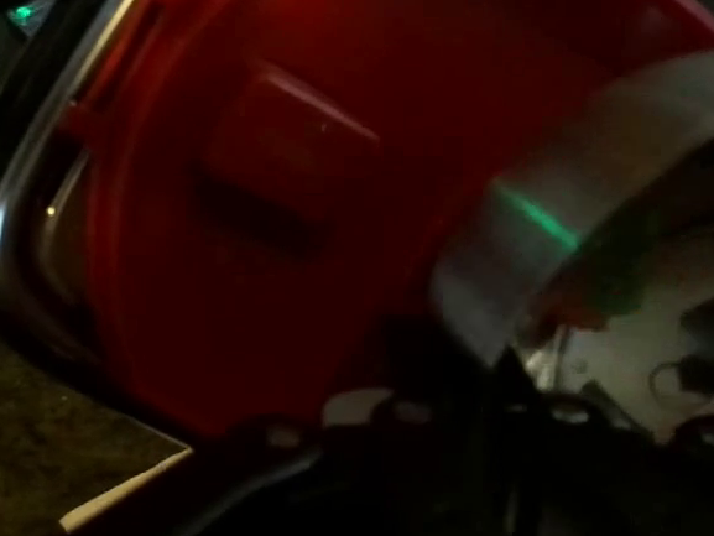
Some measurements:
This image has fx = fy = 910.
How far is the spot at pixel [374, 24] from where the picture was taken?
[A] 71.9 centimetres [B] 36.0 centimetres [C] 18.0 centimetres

C

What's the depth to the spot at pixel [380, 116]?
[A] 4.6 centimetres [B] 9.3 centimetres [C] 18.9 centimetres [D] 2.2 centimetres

C

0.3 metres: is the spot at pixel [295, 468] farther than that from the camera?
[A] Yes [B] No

B

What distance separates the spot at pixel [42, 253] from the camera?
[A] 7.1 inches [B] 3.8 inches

A

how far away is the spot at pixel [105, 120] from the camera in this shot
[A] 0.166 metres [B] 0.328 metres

A

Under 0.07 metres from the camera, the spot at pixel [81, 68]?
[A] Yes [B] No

B

